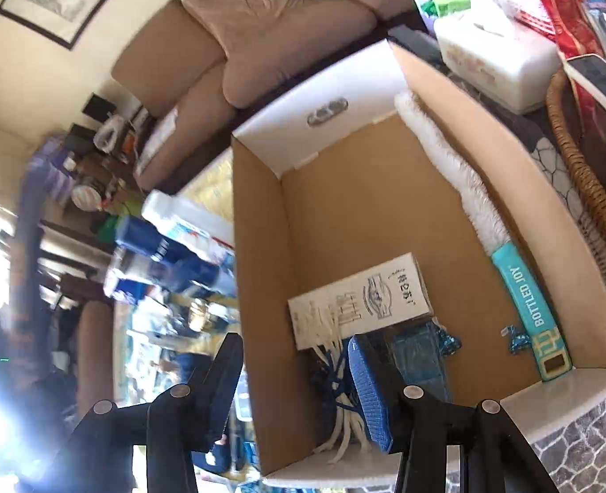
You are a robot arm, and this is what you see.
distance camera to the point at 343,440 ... 18 centimeters
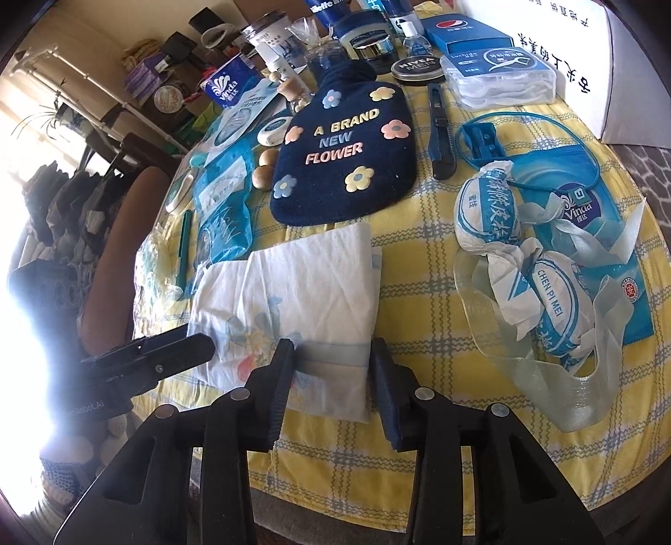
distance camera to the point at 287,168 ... 19 centimeters
